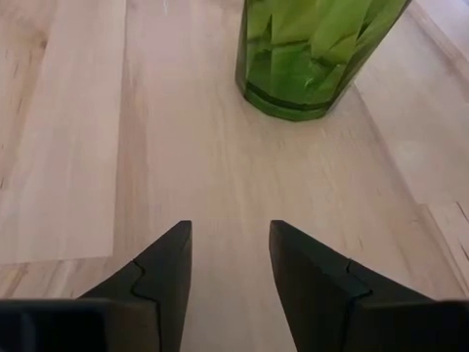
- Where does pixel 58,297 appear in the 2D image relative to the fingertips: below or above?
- below
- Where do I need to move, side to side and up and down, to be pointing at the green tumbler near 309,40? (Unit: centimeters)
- right 3.3 centimeters / up 6.3 centimeters
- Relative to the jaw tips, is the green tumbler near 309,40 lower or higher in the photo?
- higher
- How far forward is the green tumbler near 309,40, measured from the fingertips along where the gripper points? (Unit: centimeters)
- around 4.9 centimeters
